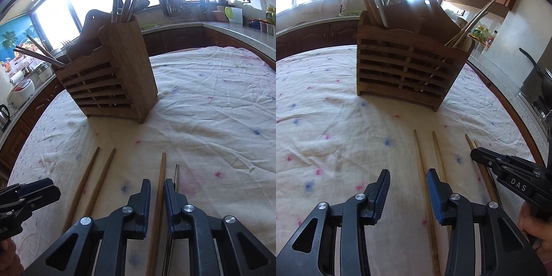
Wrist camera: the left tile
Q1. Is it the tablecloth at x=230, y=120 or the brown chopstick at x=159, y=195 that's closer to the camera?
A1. brown chopstick

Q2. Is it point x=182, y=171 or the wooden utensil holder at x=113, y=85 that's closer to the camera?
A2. point x=182, y=171

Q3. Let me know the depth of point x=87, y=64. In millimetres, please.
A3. 145

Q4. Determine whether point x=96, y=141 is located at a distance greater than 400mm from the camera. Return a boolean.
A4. False

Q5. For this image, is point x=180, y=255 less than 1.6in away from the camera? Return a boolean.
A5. False

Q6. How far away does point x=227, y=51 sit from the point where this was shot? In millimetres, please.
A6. 274

